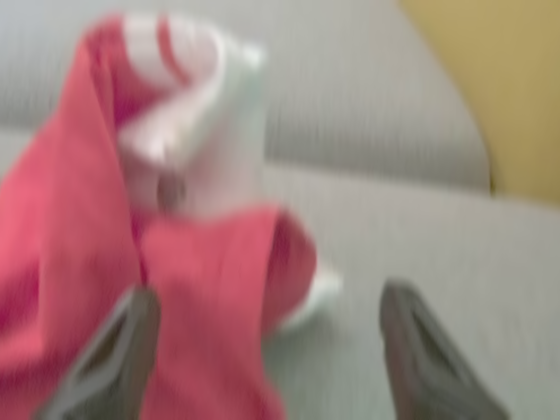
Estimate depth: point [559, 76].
49.9 cm
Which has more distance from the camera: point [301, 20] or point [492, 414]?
point [301, 20]
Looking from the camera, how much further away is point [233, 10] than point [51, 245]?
50.0 cm
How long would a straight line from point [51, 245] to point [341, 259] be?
15.4 cm
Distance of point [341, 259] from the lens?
26.9 cm
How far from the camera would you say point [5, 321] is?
15.3 cm
